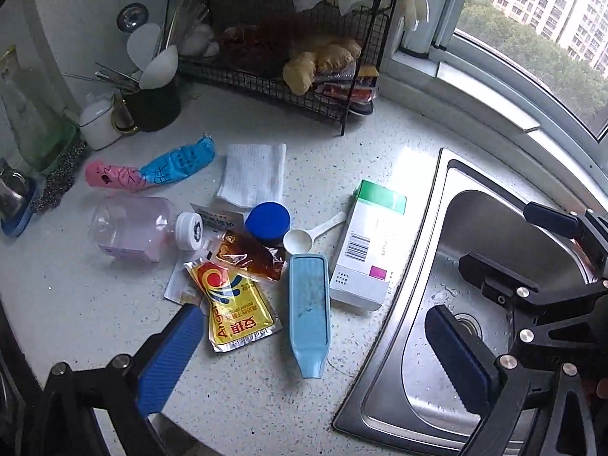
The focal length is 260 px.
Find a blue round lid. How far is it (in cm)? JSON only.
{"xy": [267, 222], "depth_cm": 26.1}
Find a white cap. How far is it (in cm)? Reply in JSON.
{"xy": [189, 231], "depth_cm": 22.6}
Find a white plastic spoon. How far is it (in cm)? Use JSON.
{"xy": [303, 237], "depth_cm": 27.0}
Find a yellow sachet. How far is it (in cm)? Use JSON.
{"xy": [235, 309], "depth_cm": 23.2}
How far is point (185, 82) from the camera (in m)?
0.404
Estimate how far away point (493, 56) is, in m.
0.308
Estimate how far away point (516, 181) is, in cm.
35.9
